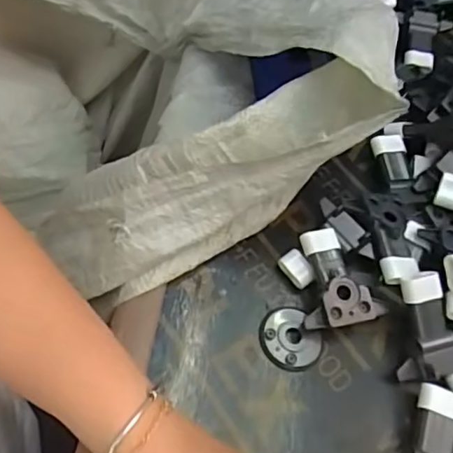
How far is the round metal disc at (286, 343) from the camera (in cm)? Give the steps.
Opposite edges: (259, 340), (323, 340)
Actual span ≈ 4.4 cm
Span in the image = 323 - 259 = 64 px
Focal length ≈ 540 px
Distance from the camera = focal length * actual span / span in the image = 540 * 4.4 / 64 = 37.1 cm
